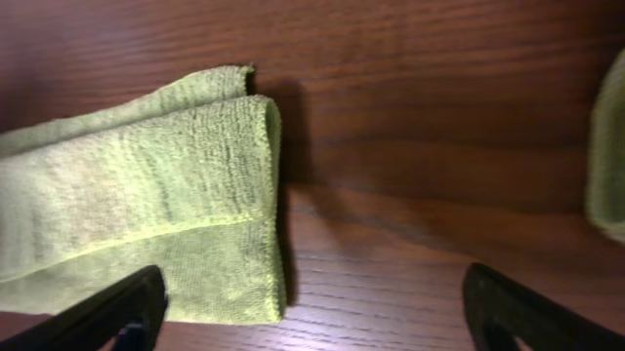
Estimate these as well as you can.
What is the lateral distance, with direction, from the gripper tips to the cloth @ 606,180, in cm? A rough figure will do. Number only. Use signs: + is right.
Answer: 10
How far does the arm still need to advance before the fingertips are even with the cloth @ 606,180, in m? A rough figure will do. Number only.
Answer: 0.03
